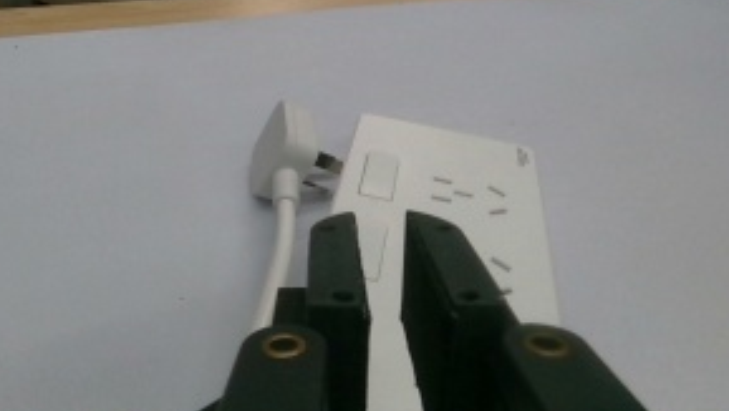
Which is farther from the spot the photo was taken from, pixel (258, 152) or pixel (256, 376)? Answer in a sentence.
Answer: Out of pixel (258, 152) and pixel (256, 376), the one further from the camera is pixel (258, 152).
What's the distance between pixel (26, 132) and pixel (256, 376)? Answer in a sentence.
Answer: Pixel (26, 132) and pixel (256, 376) sit about 0.256m from each other.
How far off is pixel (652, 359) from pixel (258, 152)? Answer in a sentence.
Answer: A straight line from pixel (258, 152) to pixel (652, 359) would be 0.181m long.
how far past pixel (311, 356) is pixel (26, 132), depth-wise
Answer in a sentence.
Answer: Subtracting the depth of pixel (311, 356) from that of pixel (26, 132) gives 0.193m.
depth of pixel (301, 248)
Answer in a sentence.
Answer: Seen from the camera, pixel (301, 248) lies at a depth of 0.227m.
